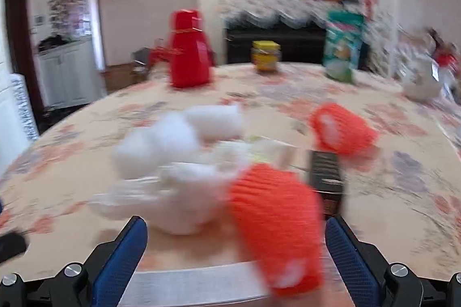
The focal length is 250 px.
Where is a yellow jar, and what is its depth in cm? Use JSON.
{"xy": [265, 55], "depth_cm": 79.6}
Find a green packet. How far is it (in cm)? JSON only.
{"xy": [343, 40], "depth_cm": 69.4}
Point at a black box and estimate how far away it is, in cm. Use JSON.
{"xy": [326, 177], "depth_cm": 25.4}
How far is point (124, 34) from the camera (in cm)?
357.1
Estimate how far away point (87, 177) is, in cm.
32.6
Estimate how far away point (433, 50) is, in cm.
251.6
